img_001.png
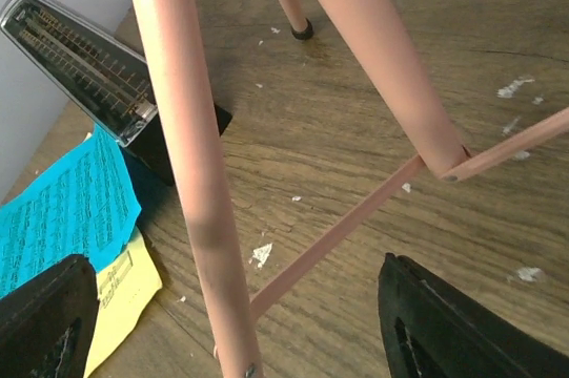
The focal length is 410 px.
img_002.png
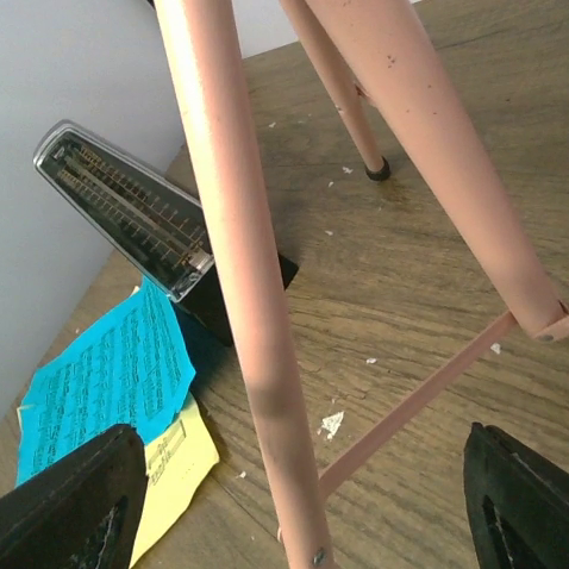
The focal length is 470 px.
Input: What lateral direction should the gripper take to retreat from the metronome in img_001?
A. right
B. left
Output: A
